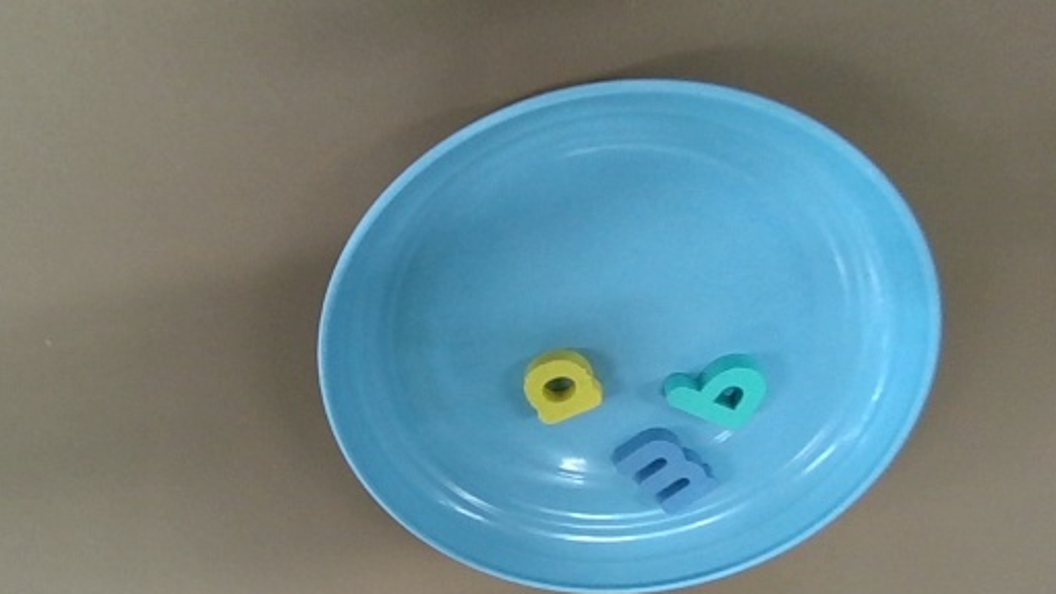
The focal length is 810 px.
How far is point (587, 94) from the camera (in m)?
0.212
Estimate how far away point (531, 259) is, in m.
0.261
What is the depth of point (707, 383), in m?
0.274
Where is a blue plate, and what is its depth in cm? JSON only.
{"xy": [659, 228], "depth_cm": 25.3}
